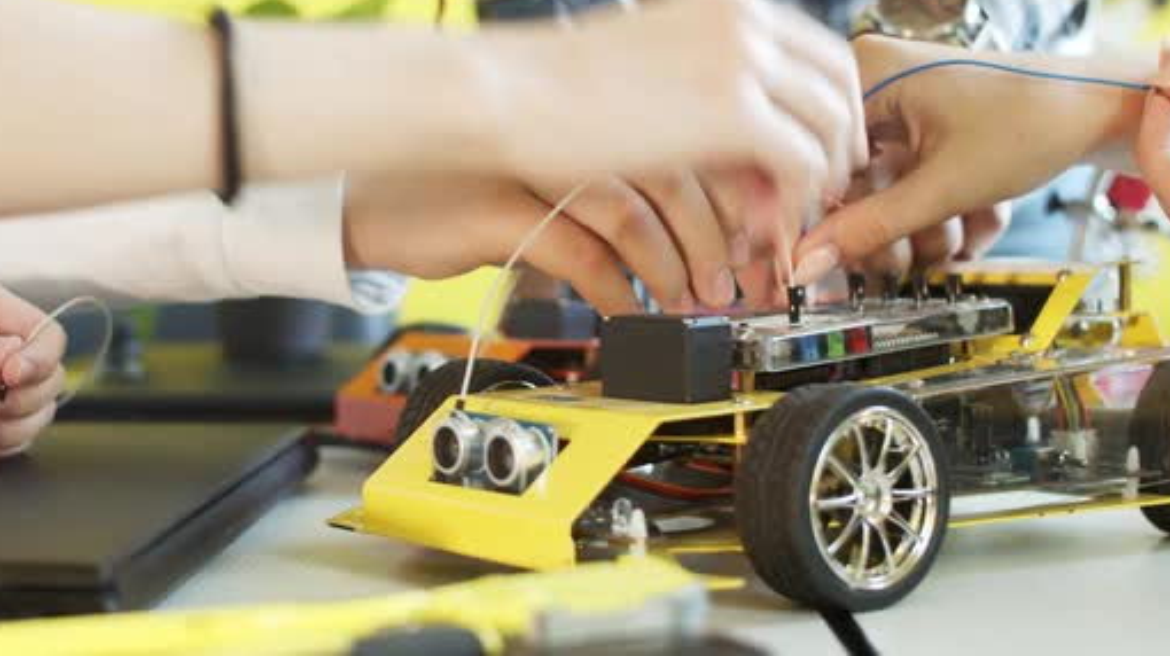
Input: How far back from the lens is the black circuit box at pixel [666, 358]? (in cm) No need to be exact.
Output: It's 65 cm away.
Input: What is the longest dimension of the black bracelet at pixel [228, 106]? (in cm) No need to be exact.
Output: 6 cm, roughly.
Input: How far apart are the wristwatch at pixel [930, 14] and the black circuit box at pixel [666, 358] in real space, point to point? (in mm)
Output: Close to 369 mm.
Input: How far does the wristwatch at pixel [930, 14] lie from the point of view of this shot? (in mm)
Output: The depth is 953 mm.
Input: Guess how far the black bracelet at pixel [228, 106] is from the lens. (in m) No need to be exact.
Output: About 0.60 m from the camera.
